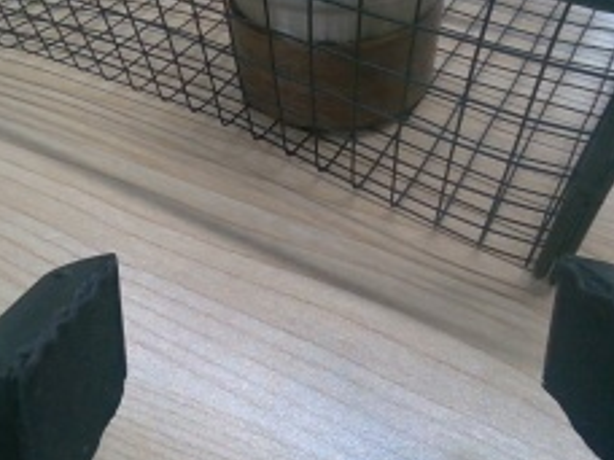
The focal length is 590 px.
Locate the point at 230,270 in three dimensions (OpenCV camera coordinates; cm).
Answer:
(-2.2, 1.1, 16.4)

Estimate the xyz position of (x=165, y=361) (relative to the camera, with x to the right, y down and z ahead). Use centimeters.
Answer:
(-3.6, 3.4, 14.7)

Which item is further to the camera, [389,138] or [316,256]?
[389,138]

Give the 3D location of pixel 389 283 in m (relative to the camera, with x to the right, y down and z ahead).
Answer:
(0.022, 0.015, 0.159)

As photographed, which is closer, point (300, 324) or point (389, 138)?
point (300, 324)

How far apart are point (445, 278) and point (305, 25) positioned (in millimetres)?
81

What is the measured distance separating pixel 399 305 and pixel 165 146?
0.097 m

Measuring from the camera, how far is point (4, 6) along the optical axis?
263 mm

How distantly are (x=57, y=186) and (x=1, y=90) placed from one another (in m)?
0.064

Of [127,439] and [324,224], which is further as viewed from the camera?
[324,224]

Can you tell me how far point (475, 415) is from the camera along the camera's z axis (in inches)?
5.32

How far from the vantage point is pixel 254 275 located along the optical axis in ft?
0.534

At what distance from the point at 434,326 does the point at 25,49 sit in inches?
7.85

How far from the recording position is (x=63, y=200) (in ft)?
0.606

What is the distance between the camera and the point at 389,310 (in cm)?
15.4

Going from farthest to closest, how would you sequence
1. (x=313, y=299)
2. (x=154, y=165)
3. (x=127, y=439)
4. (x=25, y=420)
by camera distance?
(x=154, y=165) → (x=313, y=299) → (x=127, y=439) → (x=25, y=420)

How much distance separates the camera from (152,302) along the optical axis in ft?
0.520

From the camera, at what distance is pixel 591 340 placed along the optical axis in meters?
0.084

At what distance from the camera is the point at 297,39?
0.169m

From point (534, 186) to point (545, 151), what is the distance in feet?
0.048

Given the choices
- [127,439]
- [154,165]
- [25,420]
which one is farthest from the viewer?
[154,165]

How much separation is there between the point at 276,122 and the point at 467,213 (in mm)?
72

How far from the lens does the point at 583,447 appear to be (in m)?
0.130
